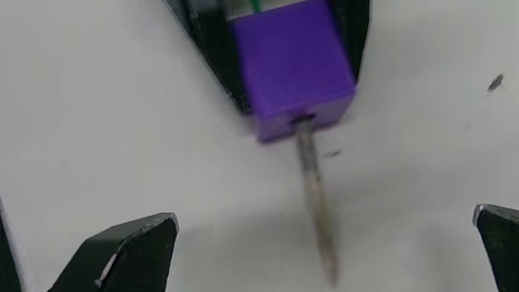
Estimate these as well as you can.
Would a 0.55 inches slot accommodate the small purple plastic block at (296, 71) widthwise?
Nope

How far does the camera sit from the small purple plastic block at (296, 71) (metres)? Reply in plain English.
From the viewpoint of this photo, the small purple plastic block at (296, 71) is 0.114 metres away.

